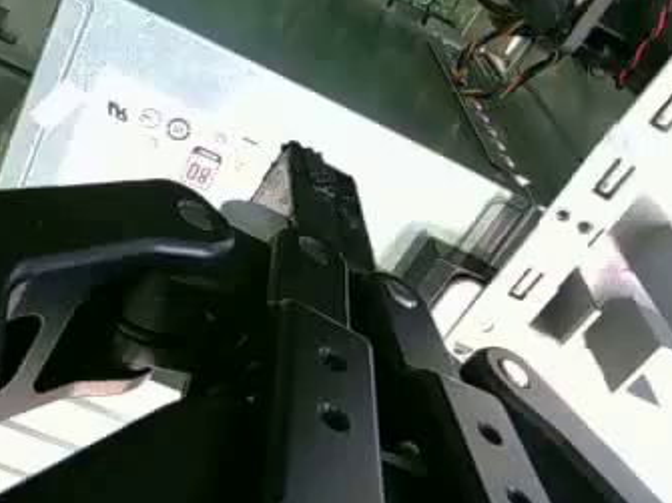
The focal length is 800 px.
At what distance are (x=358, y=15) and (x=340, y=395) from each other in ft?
0.83

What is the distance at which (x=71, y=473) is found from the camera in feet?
0.23

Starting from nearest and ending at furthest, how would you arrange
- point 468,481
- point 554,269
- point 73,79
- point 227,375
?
1. point 468,481
2. point 227,375
3. point 73,79
4. point 554,269

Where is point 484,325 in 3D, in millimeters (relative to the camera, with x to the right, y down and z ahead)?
(43, 22, 240)

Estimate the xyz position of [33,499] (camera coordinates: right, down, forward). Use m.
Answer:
(-0.026, 0.021, 0.066)

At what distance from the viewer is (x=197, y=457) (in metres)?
0.08

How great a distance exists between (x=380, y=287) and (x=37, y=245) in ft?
0.19

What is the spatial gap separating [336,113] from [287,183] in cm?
6.9

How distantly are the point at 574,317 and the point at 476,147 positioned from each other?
0.18 metres

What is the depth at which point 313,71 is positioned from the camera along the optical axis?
0.748 feet

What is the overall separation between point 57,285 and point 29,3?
29.3 centimetres

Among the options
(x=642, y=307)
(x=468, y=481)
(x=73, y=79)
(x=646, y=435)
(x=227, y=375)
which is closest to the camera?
(x=468, y=481)

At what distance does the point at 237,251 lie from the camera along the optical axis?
0.12 m

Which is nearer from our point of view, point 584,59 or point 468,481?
point 468,481

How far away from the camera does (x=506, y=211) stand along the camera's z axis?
0.767 ft

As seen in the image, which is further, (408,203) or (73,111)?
(408,203)

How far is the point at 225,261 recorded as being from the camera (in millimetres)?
116

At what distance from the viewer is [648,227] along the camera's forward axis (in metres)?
0.42

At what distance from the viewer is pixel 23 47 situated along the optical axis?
35.2 centimetres

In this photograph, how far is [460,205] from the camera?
0.763 ft

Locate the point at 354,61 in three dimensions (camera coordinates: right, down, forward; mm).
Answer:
(5, -61, 257)

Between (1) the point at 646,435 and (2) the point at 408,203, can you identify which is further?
(1) the point at 646,435

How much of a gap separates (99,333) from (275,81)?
11.8 cm
